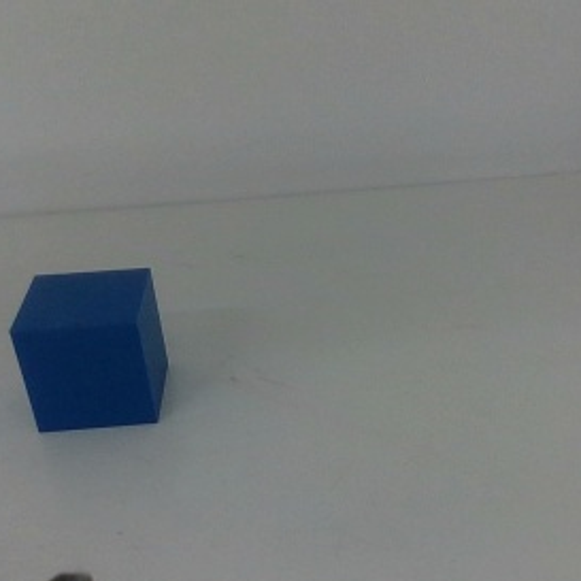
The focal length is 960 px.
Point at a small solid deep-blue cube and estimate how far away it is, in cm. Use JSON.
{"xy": [86, 333], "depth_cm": 38.7}
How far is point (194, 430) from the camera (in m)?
0.410
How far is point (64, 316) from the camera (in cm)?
39.5
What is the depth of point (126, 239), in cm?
58.5
